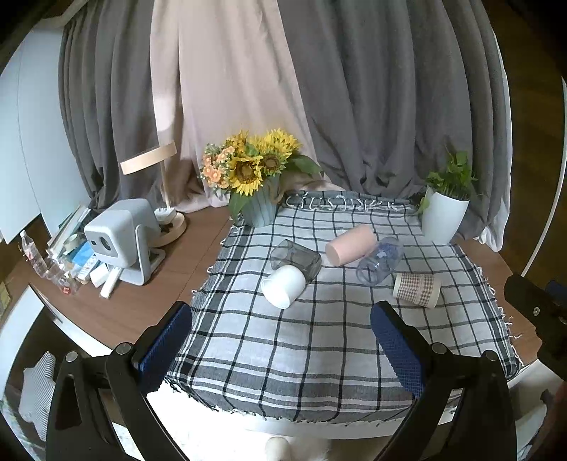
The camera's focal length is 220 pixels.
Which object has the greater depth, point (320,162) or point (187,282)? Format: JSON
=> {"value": "point (320,162)"}
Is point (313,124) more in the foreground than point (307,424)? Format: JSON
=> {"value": false}
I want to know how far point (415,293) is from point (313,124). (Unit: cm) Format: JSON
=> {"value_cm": 57.1}
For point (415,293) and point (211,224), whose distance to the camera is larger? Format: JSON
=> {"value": "point (211,224)"}
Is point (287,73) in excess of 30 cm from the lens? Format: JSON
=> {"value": true}
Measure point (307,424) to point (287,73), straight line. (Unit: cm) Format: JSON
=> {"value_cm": 84.8}
